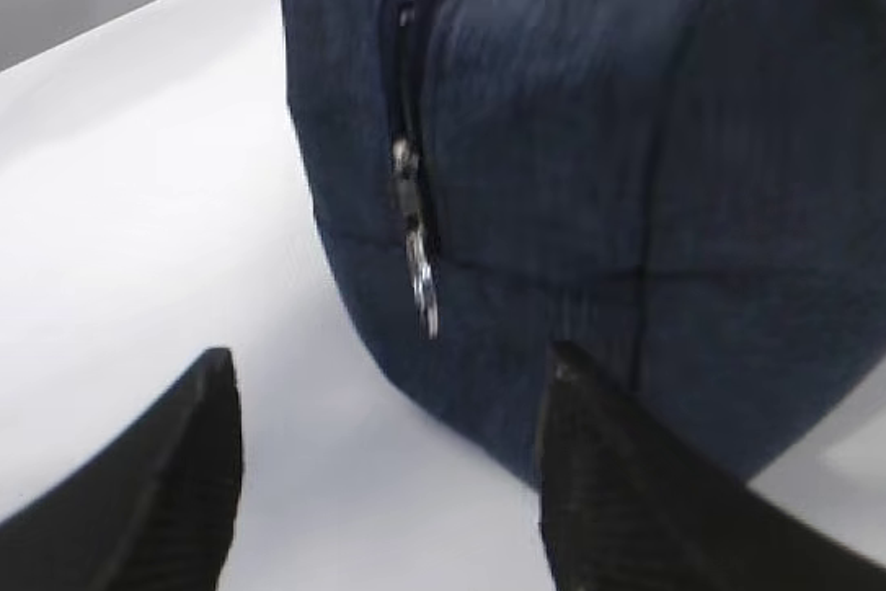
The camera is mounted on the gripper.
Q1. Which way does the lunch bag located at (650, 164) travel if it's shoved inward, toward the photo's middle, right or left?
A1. left

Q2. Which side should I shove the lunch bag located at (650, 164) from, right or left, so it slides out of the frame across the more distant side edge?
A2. right

